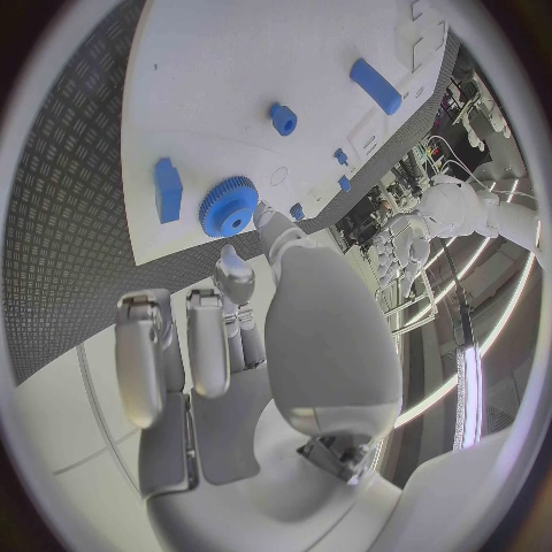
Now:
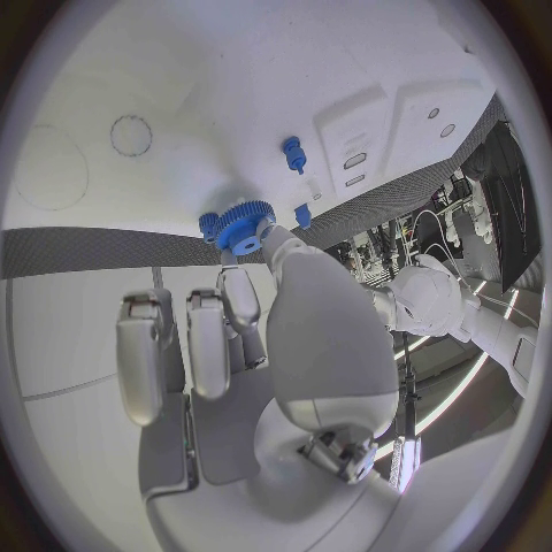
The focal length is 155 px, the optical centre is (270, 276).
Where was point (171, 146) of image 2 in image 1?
[291, 173]
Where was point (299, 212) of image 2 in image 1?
[342, 181]
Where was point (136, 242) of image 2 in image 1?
[249, 238]
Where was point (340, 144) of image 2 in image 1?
[360, 139]
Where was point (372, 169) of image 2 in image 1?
[379, 138]
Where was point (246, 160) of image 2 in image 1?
[318, 167]
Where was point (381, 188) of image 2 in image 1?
[389, 139]
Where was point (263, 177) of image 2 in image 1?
[324, 171]
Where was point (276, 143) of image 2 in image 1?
[331, 154]
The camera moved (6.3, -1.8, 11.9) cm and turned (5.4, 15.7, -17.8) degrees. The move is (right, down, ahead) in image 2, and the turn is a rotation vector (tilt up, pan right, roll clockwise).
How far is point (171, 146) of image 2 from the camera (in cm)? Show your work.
In image 1: (291, 173)
Lens distortion: too large to triangulate
Depth ≈ 6.9 cm
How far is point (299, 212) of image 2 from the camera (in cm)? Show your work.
In image 1: (342, 181)
Lens distortion: too large to triangulate
Depth ≈ 20.0 cm
